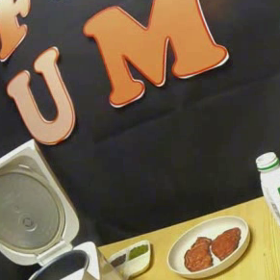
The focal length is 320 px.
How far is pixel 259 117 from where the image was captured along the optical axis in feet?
2.543

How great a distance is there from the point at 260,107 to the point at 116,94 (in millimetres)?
416

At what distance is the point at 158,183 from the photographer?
950 millimetres

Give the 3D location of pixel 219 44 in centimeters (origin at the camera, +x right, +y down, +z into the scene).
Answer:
(18.5, -27.9, 76.5)

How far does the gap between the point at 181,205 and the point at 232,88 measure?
0.428 m

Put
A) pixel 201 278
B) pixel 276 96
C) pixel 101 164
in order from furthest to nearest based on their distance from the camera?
pixel 101 164
pixel 276 96
pixel 201 278

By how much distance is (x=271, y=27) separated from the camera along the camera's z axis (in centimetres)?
70.0

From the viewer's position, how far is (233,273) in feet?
1.664

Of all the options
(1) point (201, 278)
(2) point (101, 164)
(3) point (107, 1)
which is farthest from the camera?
(2) point (101, 164)

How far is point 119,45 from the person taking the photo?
864 mm

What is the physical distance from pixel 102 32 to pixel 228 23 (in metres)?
0.370

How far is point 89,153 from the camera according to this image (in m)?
1.017

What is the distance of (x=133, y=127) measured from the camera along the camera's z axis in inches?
36.34

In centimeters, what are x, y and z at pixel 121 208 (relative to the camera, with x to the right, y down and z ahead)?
(-7.5, 24.6, 103.8)

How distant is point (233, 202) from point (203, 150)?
19.9 cm

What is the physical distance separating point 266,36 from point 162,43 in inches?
10.98

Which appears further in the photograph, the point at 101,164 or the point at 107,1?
the point at 101,164

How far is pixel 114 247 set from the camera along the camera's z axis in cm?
97.7

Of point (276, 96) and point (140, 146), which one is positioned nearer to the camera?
point (276, 96)

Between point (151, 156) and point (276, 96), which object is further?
point (151, 156)

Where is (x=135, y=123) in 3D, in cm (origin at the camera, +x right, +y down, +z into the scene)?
(-1.5, -5.1, 91.7)

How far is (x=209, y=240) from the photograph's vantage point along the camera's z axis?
65.7cm

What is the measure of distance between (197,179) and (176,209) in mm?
142
